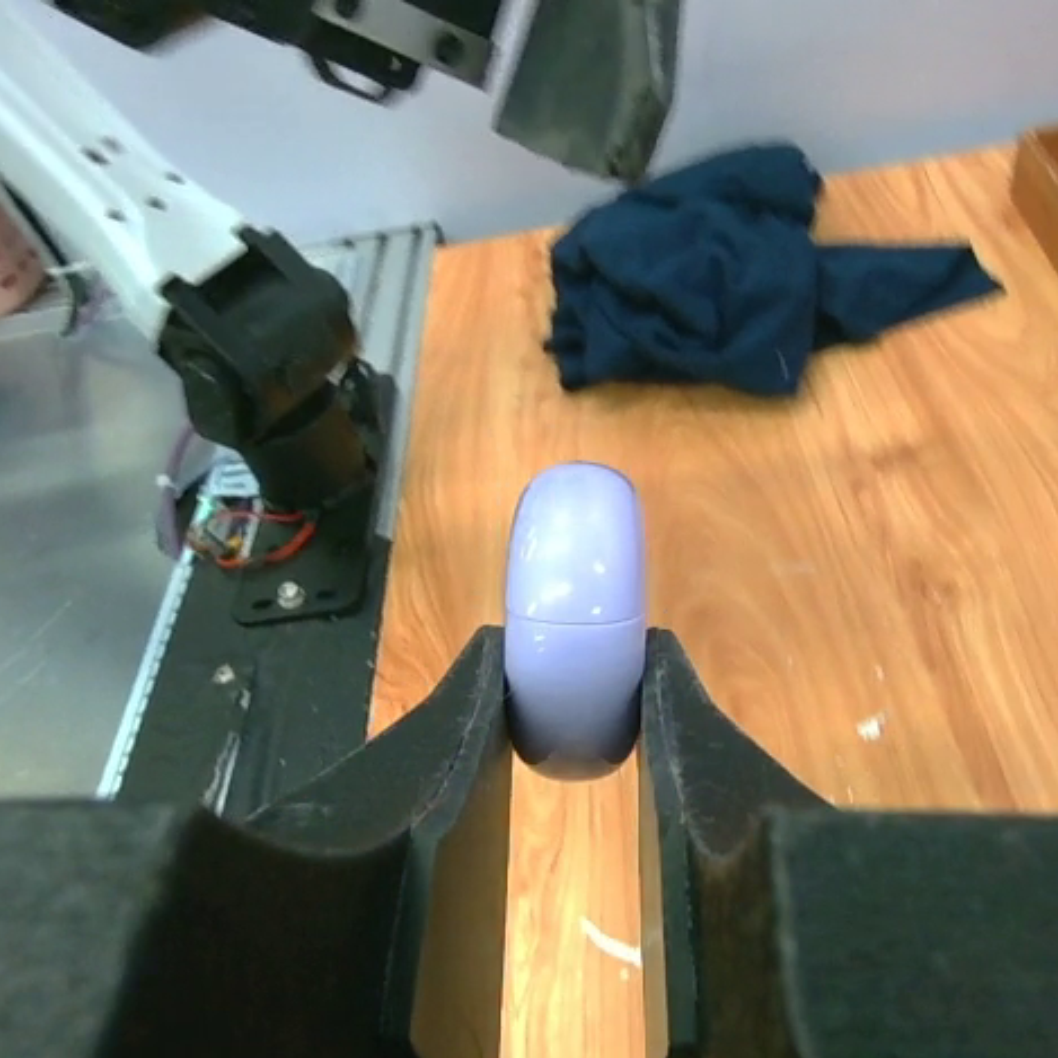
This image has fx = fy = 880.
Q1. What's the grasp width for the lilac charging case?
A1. Approximately 0.019 metres.

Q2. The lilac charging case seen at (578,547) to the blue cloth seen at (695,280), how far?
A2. Approximately 0.424 metres.

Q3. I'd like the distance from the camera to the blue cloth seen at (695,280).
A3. Approximately 0.512 metres.

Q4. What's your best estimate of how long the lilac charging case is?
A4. Approximately 0.044 metres.

